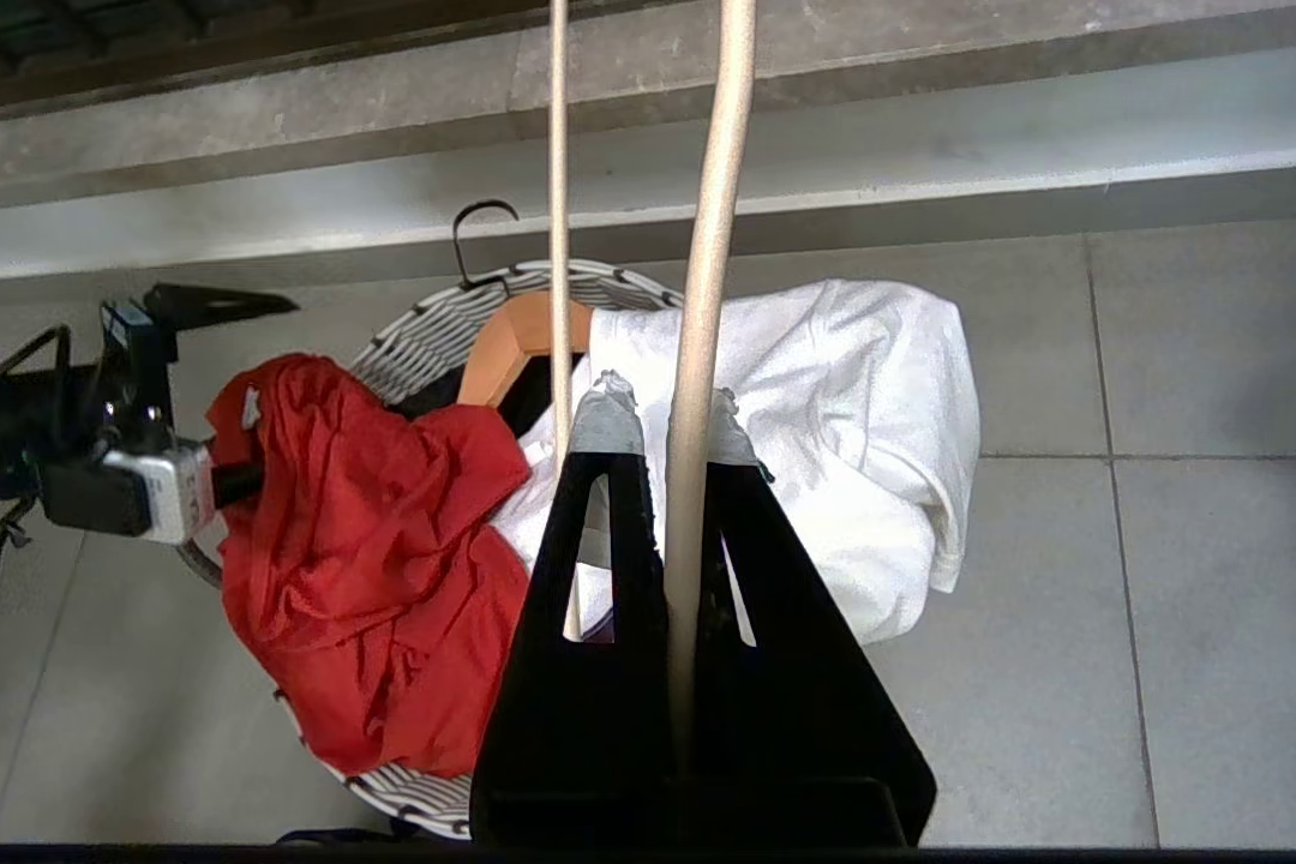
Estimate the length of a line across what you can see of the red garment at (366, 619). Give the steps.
Actual size ~ 21.6 cm
Edge pixels: (365, 771), (369, 392)
Size in pixels = sqrt((369 - 365)**2 + (771 - 392)**2) = 379 px
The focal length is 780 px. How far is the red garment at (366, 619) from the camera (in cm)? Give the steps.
Distance = focal length * actual size / size in pixels = 780 * 21.6 / 379 = 44.5 cm
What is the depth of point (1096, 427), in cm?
72.7
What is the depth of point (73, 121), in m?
0.88
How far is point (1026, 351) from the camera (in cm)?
77.4
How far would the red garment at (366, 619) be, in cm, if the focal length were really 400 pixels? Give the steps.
Distance = focal length * actual size / size in pixels = 400 * 21.6 / 379 = 22.8 cm
